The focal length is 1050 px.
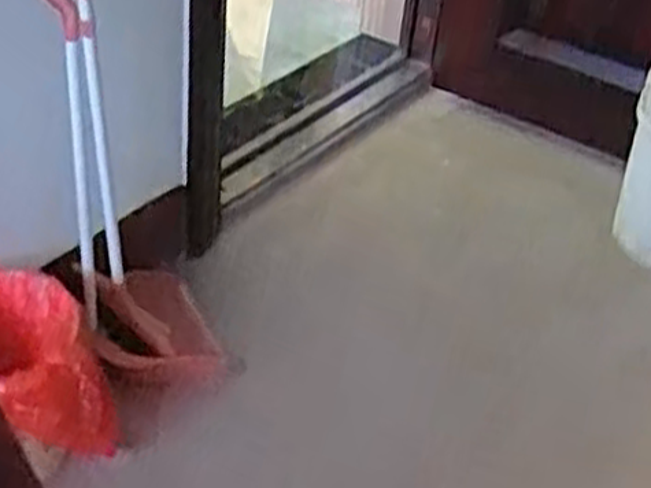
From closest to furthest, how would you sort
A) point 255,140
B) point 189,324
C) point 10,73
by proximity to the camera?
point 10,73, point 189,324, point 255,140

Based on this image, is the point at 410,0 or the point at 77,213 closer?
the point at 77,213

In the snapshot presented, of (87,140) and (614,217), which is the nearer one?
(87,140)

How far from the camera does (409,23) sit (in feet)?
9.412

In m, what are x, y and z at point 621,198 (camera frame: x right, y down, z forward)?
(0.644, -0.100, 2.299)

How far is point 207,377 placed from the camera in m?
1.779

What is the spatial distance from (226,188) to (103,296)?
0.634 m

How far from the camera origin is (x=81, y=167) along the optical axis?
64.96 inches

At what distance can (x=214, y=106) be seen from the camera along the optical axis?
2.013 metres

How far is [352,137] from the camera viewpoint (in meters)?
2.473

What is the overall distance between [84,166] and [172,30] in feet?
1.121

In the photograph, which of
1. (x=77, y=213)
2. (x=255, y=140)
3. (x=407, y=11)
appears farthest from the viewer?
(x=407, y=11)

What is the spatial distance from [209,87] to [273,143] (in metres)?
0.292

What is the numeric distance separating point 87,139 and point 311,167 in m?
0.897

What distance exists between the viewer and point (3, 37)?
4.859ft

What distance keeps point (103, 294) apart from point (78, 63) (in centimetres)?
43.7

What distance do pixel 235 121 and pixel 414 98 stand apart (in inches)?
17.57

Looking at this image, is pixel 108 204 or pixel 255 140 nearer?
pixel 108 204

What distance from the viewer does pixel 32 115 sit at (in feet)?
5.103

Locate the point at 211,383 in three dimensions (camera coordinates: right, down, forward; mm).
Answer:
(-195, 239, 1786)

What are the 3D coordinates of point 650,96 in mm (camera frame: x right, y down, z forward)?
(678, -308, 2209)

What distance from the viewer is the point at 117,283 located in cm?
176.0

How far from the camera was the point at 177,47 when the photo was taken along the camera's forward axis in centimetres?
188.2
